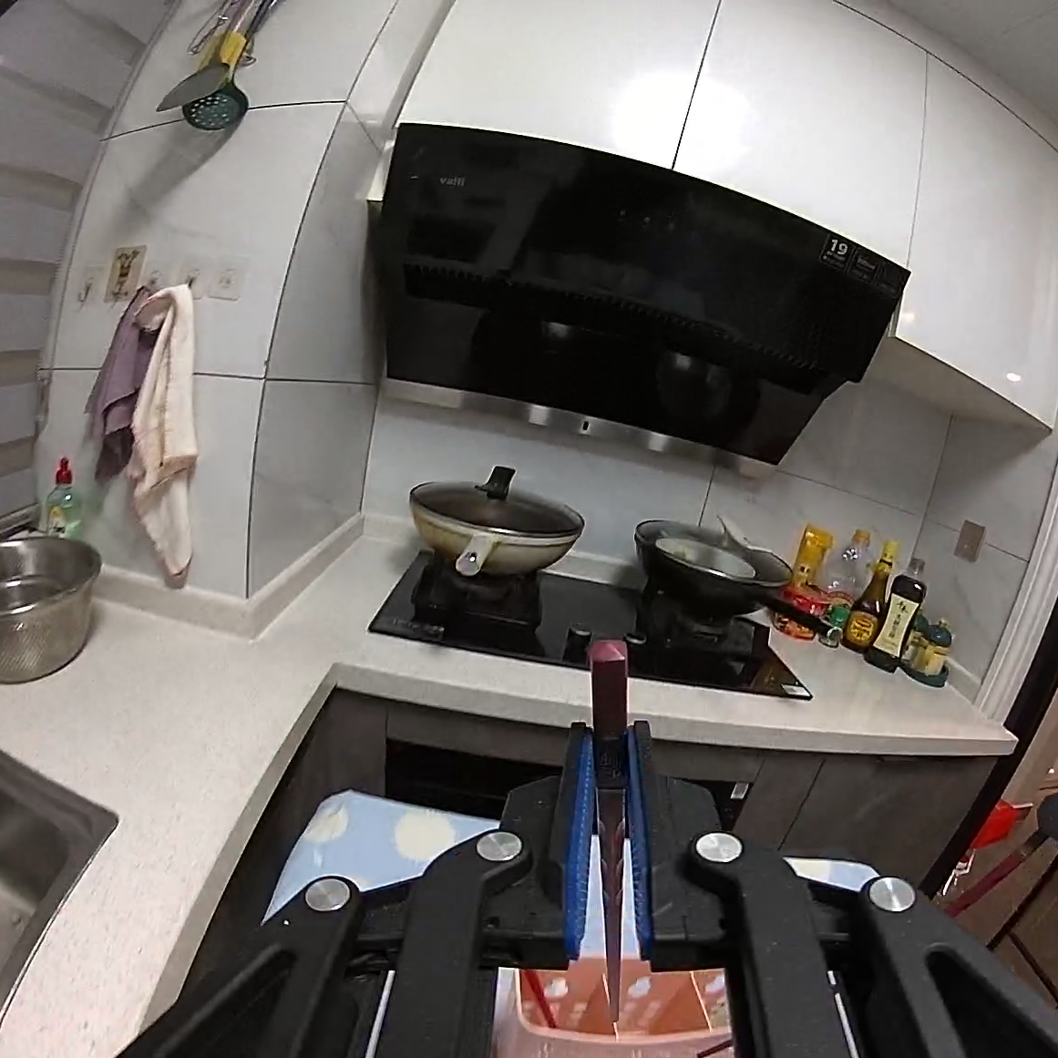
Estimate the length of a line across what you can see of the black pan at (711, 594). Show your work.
Physical span ≈ 14.0 cm
Opposite edges: (723, 618), (751, 549)
Span in the image = √((751 - 723)² + (618 - 549)²) = 74 px
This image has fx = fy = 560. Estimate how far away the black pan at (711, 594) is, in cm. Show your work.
Depth = focal length · physical span / span in the image = 560 · 14.0 / 74 = 105.9 cm
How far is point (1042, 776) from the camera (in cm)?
197.4
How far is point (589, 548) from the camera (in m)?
1.306
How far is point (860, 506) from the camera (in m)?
1.363
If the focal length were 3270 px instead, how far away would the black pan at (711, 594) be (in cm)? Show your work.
Depth = focal length · physical span / span in the image = 3270 · 14.0 / 74 = 618.6 cm
